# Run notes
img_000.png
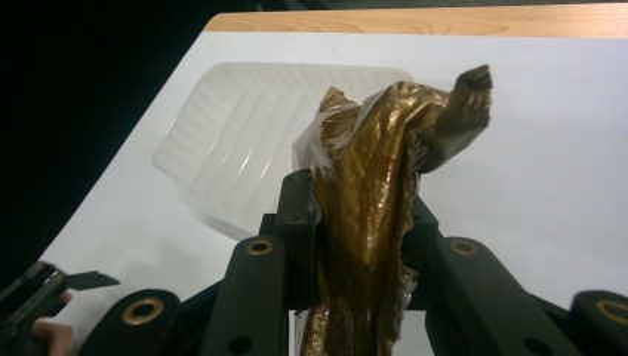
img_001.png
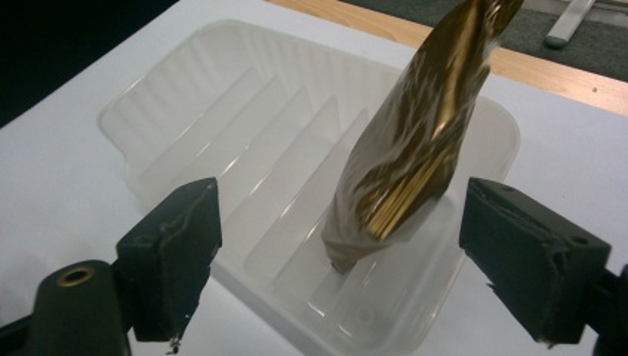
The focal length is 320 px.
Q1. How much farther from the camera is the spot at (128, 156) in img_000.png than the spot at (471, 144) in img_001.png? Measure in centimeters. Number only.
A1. 30.9

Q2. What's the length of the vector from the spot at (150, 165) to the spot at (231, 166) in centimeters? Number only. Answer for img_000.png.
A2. 21.2

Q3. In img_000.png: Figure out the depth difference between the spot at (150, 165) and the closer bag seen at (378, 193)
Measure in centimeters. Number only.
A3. 39.4

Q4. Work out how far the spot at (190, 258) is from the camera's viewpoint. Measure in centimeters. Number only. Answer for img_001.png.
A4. 7.5

